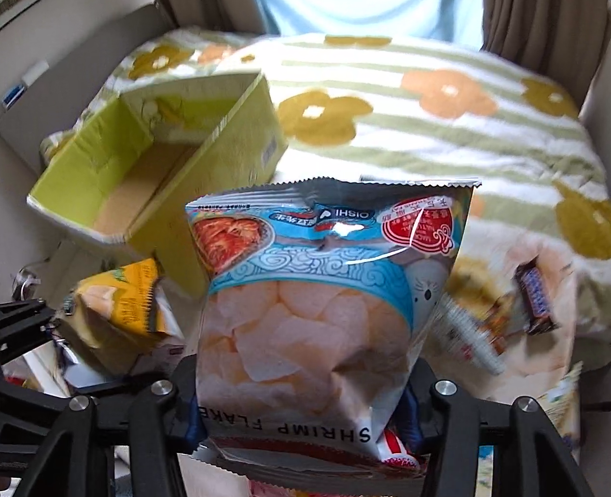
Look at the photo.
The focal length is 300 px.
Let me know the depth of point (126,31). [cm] It's 98.1 cm away.
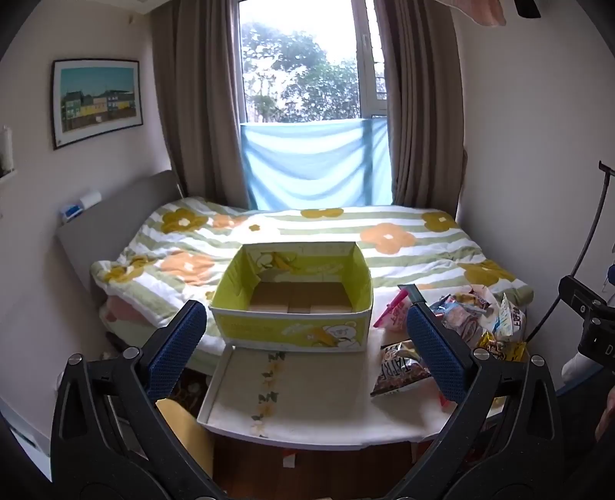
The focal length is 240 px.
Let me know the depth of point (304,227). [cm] It's 138.6 cm away.
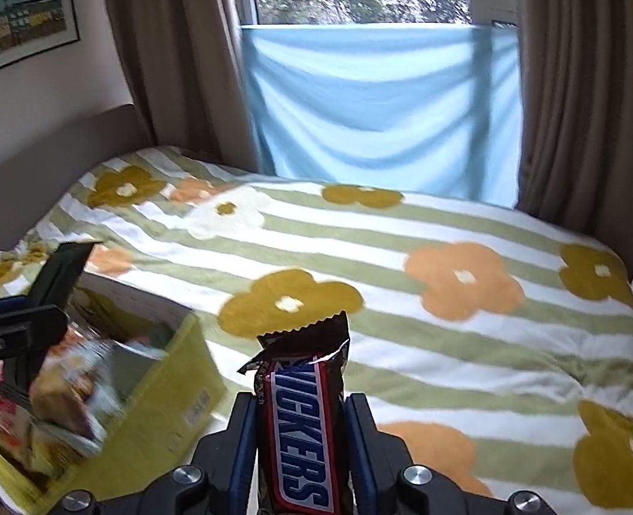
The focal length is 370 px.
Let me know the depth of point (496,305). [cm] It's 71.0 cm away.
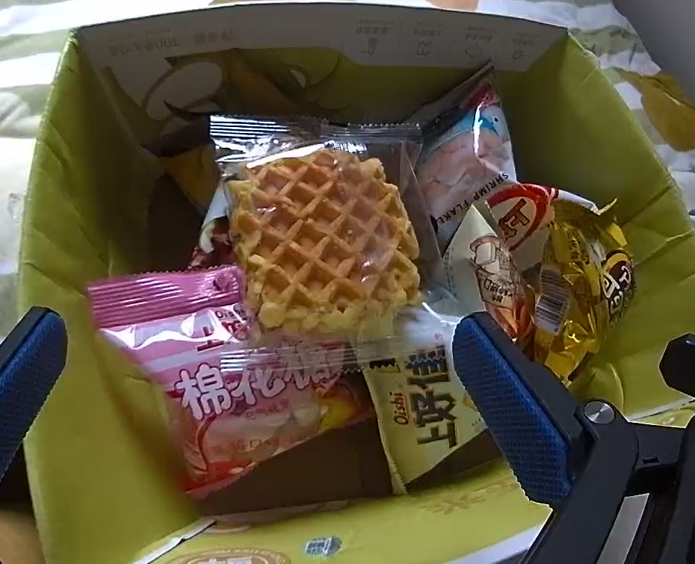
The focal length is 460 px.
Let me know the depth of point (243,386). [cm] It's 18.4 cm away.
